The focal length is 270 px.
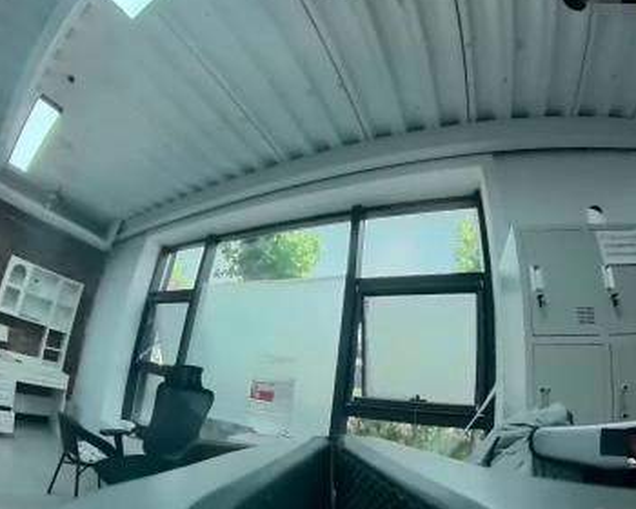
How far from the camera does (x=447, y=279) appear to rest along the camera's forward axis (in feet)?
5.983

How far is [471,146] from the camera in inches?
70.86

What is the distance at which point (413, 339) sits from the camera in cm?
186.2

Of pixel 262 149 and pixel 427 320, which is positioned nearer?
pixel 427 320

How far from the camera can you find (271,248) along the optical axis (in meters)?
2.835

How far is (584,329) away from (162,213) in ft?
13.077

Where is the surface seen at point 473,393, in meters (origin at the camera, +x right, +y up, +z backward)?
(1.055, -0.911, -1.531)

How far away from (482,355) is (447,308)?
1.461 ft

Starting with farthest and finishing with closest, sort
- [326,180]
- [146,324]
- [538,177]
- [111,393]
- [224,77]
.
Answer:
1. [146,324]
2. [111,393]
3. [326,180]
4. [224,77]
5. [538,177]

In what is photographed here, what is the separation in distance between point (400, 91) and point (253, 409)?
7.429ft

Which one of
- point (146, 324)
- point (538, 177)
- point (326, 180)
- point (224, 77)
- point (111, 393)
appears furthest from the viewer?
point (146, 324)

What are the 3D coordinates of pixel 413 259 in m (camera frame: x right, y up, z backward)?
(0.754, -0.023, -2.111)

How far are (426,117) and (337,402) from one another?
2175 millimetres

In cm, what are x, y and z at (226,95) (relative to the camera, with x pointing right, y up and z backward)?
(-68.7, 121.4, -195.3)

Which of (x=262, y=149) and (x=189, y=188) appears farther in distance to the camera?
(x=189, y=188)

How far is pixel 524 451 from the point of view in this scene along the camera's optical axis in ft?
0.476

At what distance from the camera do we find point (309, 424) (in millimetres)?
1851

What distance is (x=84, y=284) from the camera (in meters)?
3.586

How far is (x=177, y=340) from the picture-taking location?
2965mm

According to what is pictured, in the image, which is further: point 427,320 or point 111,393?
point 111,393

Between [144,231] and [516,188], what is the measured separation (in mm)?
4316

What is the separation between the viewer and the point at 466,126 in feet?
6.126

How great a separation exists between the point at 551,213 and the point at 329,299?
1.736 metres
